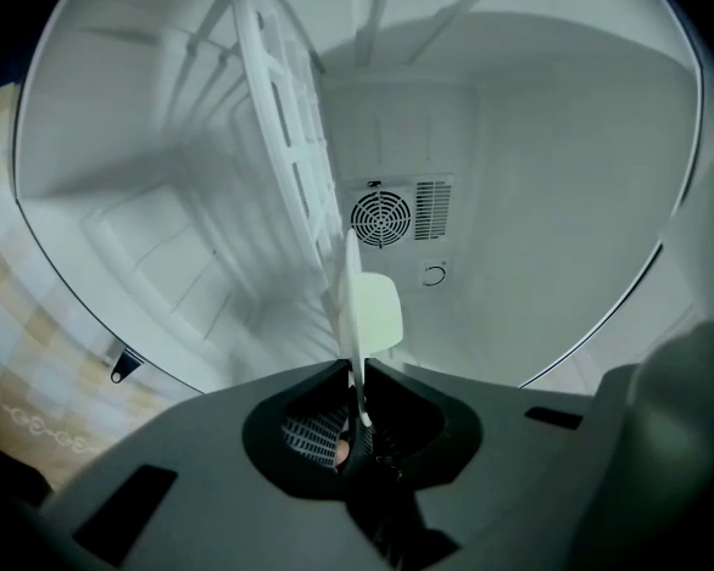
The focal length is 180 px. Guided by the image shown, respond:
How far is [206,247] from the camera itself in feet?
0.736

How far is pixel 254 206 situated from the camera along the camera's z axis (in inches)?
8.73

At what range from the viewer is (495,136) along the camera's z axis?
14.1cm

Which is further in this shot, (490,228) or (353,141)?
(490,228)

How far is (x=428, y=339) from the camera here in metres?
0.282

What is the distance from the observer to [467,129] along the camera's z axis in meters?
0.149

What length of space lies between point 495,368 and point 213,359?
0.394 metres

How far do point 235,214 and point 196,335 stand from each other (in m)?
0.176

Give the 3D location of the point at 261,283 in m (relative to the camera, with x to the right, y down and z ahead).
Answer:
(-0.178, -0.003, 0.321)

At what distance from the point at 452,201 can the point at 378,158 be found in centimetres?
11.5

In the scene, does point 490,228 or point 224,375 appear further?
point 224,375

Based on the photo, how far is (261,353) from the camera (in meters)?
0.290

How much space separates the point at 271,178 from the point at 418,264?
0.826 feet

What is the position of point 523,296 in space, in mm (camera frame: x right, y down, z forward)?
(189, 16, 169)

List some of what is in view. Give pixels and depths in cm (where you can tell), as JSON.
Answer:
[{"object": "white wire shelf", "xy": [285, 146]}, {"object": "white plate", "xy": [357, 292]}, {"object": "round fan grille", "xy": [381, 216], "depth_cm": 22.5}, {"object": "open white fridge", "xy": [541, 184]}]

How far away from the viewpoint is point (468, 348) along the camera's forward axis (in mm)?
254

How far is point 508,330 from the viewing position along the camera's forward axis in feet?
0.634

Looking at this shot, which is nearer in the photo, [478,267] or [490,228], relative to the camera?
[490,228]
